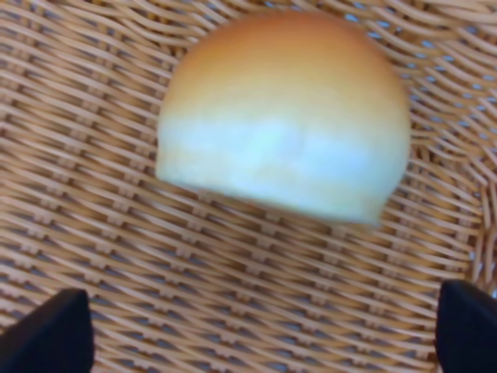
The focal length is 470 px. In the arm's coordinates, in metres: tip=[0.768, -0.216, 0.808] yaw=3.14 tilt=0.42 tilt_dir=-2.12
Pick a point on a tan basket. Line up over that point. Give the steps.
Tan basket: pixel (203, 284)
Where the gripper would land: (230, 271)
Error right in the image ~ -0.010 m
Error up in the image ~ -0.004 m
Image right, in the arm's axes = (cos(yaw), sin(yaw)) = (cos(3.14), sin(3.14)) = (-1.000, 0.002)
Image up, in the arm's axes = (-sin(yaw), cos(yaw)) = (-0.002, -1.000)
Move = error right * image right + error up * image up = -0.010 * (-1.000, 0.002) + (-0.004) * (-0.002, -1.000) = (0.010, 0.004) m
New position = tip + move = (0.768, -0.216) + (0.010, 0.004) = (0.778, -0.212) m
Distance to move = sqrt(0.010**2 + 0.004**2) = 0.011 m
Lined up before the move (within 0.02 m)? 0.011 < 0.02, so yes
